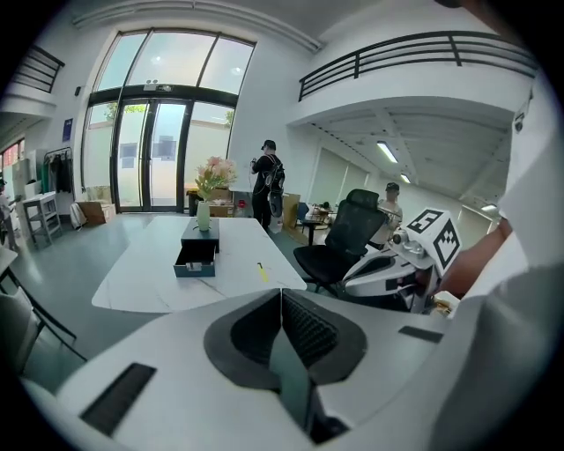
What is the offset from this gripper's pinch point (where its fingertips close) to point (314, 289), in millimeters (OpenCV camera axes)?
(361, 677, 1271)

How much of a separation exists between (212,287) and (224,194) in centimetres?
240.6

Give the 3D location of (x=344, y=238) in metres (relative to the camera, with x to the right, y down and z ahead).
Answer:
(0.646, 0.142, 1.287)

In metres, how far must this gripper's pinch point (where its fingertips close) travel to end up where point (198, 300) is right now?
0.344

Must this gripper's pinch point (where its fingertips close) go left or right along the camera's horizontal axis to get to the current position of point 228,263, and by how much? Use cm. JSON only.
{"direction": "left", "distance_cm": 21.0}

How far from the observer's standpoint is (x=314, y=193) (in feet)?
13.296

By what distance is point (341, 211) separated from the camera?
4.444ft

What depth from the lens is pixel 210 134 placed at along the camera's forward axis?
2.346m

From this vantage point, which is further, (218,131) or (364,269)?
(218,131)

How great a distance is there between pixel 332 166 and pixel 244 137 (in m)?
2.879

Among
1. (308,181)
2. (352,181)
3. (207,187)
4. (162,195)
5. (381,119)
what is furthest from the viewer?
(352,181)

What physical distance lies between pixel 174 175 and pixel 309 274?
3174 mm

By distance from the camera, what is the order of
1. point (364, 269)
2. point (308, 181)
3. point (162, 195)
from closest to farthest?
1. point (364, 269)
2. point (162, 195)
3. point (308, 181)

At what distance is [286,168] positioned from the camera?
3.213m

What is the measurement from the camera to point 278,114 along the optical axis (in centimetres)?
256.3

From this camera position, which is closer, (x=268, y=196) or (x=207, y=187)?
(x=207, y=187)

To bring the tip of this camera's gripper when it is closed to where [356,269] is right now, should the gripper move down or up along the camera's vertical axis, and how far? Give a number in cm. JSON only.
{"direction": "down", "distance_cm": 2.1}

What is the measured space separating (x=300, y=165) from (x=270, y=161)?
1.626 meters

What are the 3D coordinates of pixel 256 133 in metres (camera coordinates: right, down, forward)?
(-0.537, -2.013, 2.570)

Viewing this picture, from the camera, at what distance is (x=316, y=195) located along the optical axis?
13.574 ft

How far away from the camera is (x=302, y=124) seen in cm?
290.8

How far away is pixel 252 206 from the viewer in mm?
2411

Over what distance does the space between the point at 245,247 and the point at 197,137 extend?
300.4 cm

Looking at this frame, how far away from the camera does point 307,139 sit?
3.140m

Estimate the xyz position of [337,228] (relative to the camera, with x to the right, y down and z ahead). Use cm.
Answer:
(60.4, 4.4, 137.4)

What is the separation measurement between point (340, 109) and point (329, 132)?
1852 mm
